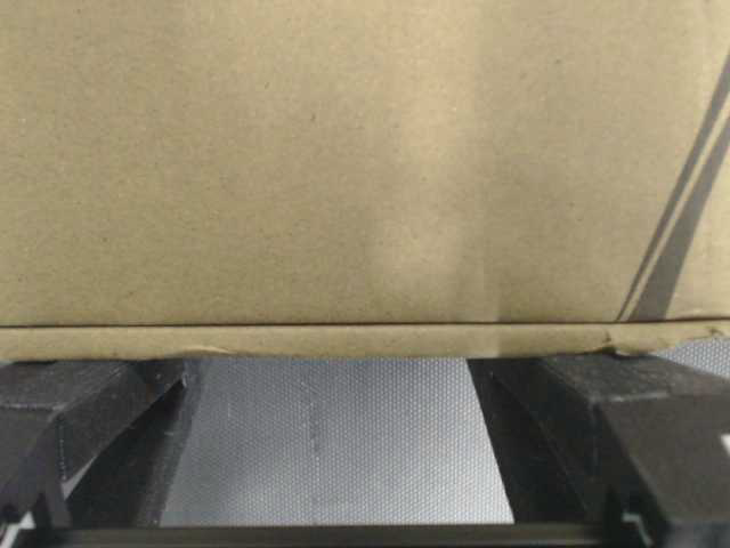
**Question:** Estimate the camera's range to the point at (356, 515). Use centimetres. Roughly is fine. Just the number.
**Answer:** 16

